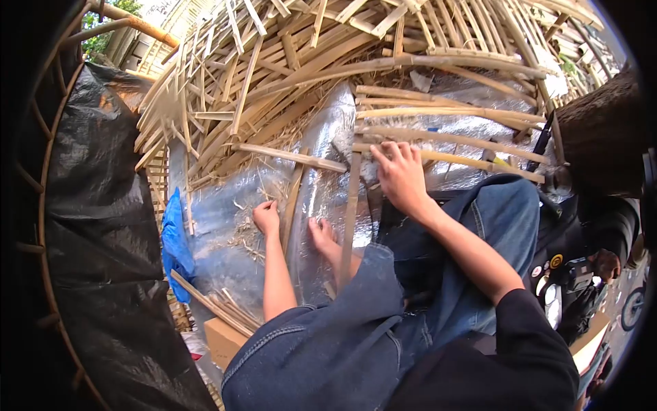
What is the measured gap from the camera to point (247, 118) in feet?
2.08

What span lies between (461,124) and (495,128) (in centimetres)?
10.2

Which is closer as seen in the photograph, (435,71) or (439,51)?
(439,51)

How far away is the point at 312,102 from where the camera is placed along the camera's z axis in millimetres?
615

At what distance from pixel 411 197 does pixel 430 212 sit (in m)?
0.04

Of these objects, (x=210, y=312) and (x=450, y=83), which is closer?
(x=450, y=83)

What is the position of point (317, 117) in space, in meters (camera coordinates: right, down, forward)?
(-0.058, -0.257, 0.606)

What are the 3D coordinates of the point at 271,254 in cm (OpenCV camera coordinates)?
(-15.5, 12.5, 47.3)

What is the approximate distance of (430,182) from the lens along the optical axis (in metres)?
0.48

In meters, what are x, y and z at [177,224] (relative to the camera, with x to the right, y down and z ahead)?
(-0.725, 0.102, 0.754)

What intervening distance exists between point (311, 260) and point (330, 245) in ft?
0.37

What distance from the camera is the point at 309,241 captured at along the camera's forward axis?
57.0 centimetres

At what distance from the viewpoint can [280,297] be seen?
0.41m

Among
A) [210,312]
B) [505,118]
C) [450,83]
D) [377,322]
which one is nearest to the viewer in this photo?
[377,322]

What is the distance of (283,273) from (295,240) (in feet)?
0.43

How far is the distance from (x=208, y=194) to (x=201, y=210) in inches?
3.45

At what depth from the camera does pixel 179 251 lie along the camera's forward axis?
723 mm

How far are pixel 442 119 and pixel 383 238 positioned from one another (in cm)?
35.3

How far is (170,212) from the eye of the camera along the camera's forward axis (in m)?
0.77

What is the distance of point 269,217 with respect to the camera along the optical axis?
1.795 feet

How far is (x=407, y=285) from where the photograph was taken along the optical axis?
0.46 meters

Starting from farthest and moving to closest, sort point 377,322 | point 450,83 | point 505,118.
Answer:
point 450,83 → point 505,118 → point 377,322

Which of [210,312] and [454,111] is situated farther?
[210,312]
